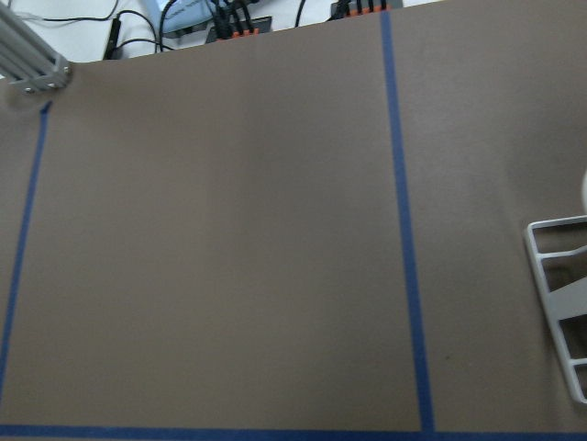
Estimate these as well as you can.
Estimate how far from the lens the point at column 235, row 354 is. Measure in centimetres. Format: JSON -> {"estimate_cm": 36.3}
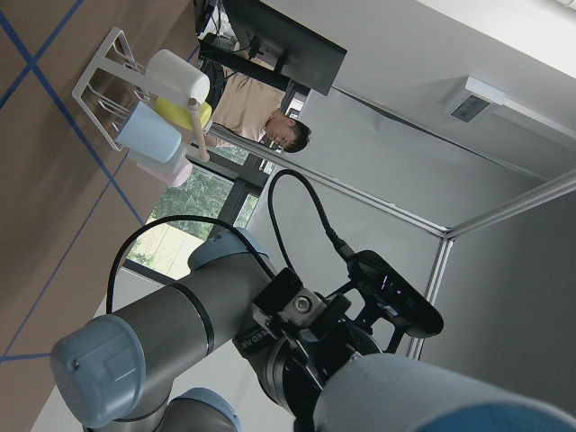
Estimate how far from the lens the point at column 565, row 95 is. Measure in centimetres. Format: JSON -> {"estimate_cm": 226.4}
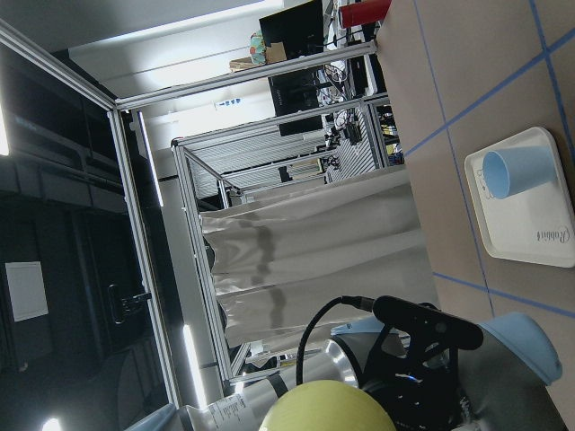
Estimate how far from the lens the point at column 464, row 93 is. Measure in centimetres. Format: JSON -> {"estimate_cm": 86.1}
